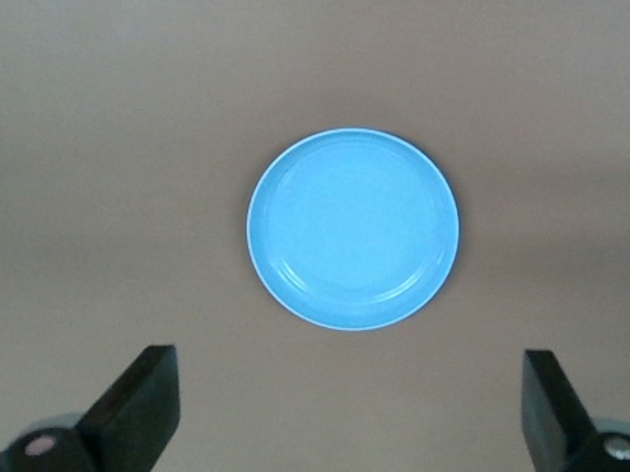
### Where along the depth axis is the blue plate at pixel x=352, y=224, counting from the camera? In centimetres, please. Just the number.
56.8

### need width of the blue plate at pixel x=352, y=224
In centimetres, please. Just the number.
20.0

